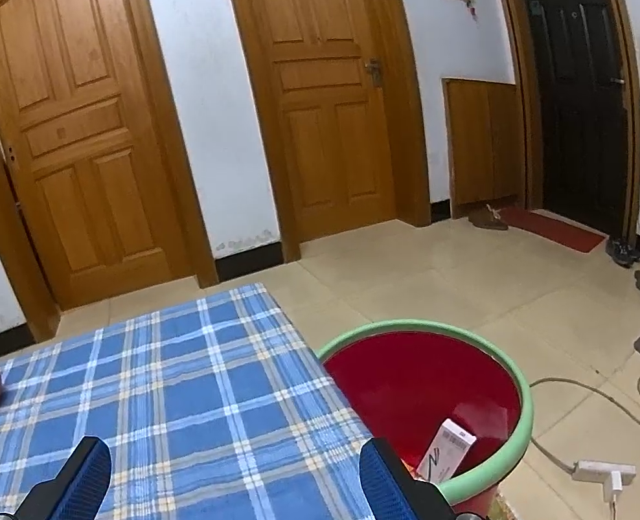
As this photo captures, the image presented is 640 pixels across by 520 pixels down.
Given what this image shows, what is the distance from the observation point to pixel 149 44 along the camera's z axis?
146.7cm

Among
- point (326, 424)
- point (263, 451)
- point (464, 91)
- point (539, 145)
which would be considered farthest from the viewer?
point (539, 145)

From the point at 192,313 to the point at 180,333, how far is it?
4.9cm

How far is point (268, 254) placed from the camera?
79.57 inches

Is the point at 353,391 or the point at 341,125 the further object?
the point at 341,125

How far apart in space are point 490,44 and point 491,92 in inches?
13.98

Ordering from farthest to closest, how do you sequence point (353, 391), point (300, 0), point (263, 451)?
point (300, 0), point (353, 391), point (263, 451)

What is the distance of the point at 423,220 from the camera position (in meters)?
2.410

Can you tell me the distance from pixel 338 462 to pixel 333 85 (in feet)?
7.158

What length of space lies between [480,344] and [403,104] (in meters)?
2.059

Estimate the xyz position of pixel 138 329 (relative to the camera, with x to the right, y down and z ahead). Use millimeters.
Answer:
(-239, 87, 484)

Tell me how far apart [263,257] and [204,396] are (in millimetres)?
1683

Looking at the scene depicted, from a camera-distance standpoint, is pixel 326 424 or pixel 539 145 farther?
pixel 539 145

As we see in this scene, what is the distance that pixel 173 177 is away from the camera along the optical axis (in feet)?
5.786

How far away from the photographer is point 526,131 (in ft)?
8.077

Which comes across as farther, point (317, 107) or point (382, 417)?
point (317, 107)

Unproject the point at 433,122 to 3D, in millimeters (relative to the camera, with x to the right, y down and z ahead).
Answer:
(697, -833, 2238)

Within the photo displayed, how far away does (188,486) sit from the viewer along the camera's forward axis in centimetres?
24.8

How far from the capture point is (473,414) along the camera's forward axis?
443mm

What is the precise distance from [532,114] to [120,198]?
2.662 m

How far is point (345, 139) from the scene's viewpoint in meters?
2.263

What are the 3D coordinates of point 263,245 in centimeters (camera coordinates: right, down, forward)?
(-27.8, -7.2, 199.9)

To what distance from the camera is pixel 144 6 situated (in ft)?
4.580
